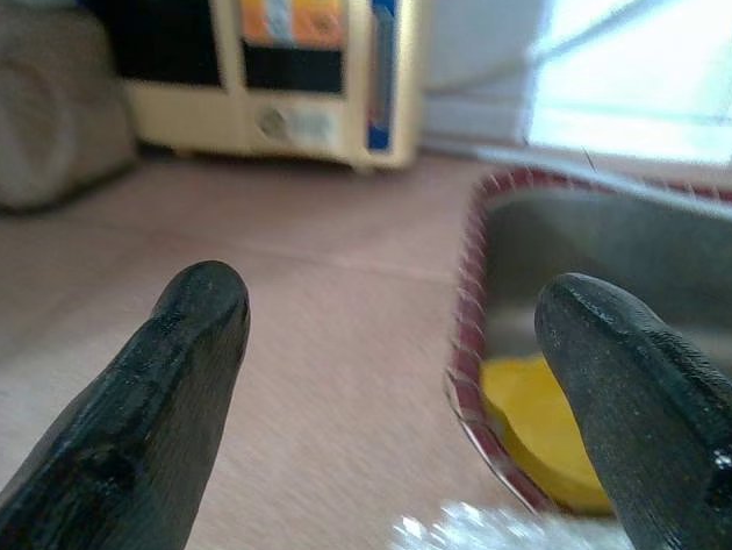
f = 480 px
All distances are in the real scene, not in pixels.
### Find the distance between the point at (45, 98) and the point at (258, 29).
5.2 inches

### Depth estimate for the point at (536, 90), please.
17.2 inches

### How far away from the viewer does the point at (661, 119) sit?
16.8 inches

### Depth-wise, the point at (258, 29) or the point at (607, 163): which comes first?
the point at (258, 29)

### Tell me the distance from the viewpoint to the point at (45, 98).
10.8 inches

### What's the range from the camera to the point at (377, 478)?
6.3 inches

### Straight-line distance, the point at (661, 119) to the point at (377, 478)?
17.1 inches

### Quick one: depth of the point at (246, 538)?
5.6 inches

